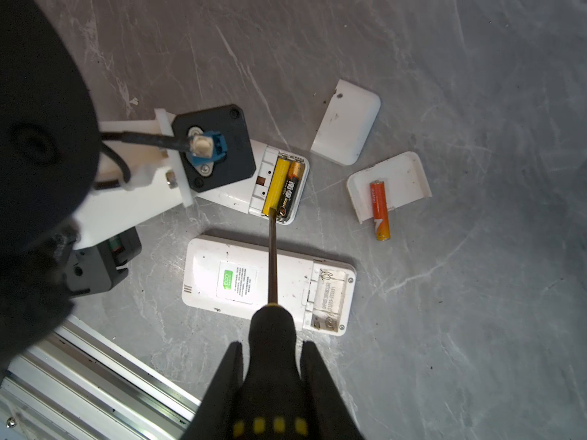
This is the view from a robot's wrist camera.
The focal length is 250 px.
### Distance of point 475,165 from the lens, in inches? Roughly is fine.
It's roughly 8 in from the lens.

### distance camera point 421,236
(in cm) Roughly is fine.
Around 21 cm.

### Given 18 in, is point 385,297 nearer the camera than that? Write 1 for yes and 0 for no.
1

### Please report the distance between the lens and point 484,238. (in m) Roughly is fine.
Somewhere near 0.21 m.

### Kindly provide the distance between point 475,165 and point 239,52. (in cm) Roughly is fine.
I get 20 cm.

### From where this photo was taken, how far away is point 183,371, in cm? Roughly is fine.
The camera is 22 cm from point 183,371.

